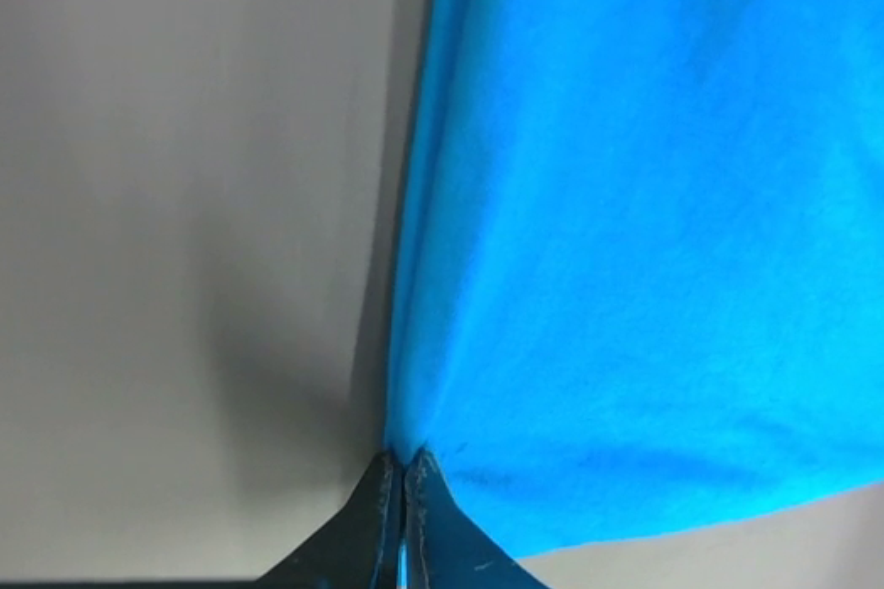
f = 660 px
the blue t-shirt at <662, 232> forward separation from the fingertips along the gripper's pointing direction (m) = 0.035
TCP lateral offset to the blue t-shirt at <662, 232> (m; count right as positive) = 0.055
